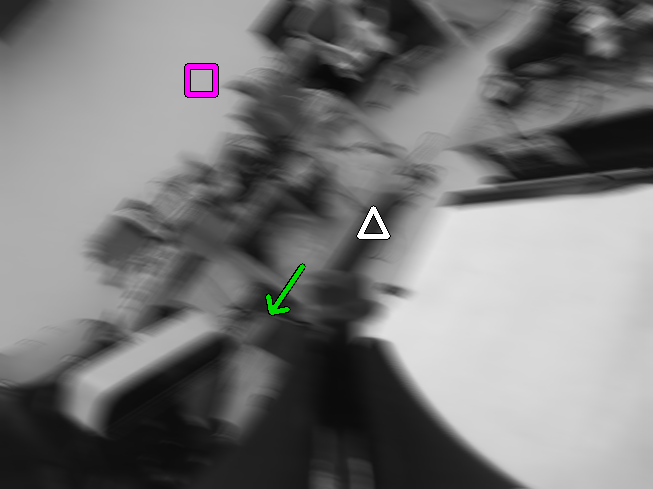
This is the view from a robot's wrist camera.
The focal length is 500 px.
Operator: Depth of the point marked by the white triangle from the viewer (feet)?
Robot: 9 feet
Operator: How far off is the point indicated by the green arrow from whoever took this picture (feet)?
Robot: 8 feet
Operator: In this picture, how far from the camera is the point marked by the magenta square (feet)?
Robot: 13 feet
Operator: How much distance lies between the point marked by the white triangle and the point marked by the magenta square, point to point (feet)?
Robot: 7 feet
